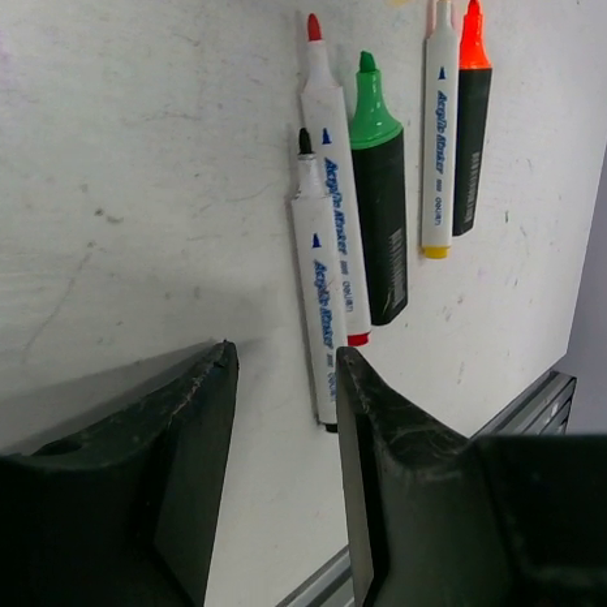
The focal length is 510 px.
the yellow cap @ (x=431, y=252) depth along approach from the fingertips (cm): 8.3
the orange-tipped marker @ (x=474, y=65) depth (cm): 21.2
required lateral move for the orange-tipped marker @ (x=474, y=65): right
the yellow cap @ (x=431, y=252) left or right of hand: right
